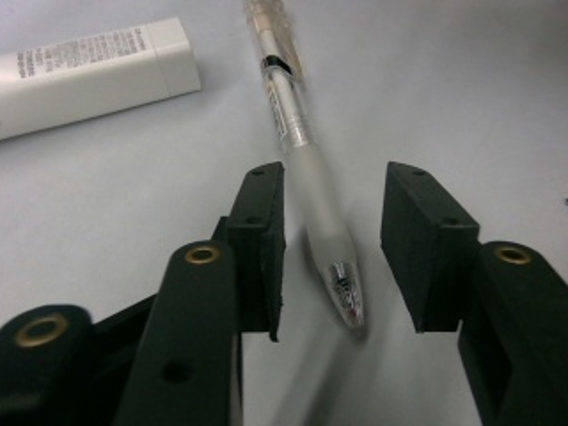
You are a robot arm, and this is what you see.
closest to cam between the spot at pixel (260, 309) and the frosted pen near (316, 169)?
The spot at pixel (260, 309)
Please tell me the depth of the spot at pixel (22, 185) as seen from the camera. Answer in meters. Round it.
About 0.13 m
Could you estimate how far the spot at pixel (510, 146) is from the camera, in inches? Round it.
About 5 in
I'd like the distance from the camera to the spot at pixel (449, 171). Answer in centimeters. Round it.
About 12 cm
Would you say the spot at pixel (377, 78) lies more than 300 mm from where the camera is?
No
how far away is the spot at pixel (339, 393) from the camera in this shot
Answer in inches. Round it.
About 4 in
